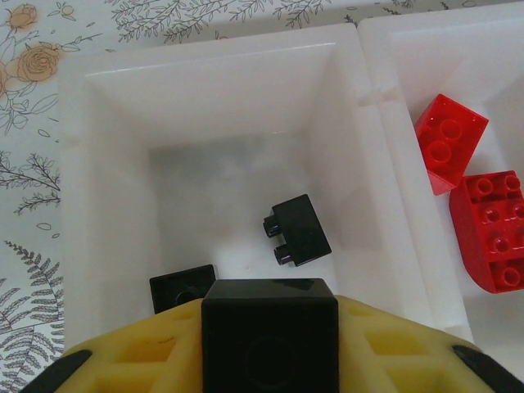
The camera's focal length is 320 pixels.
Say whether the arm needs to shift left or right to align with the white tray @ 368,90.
Looks like right.
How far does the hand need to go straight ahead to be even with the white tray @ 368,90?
6.0 cm ahead.
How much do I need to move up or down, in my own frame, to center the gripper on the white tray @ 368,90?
Jog 5.5 cm up.
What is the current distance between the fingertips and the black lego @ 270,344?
Roughly 1.8 cm.
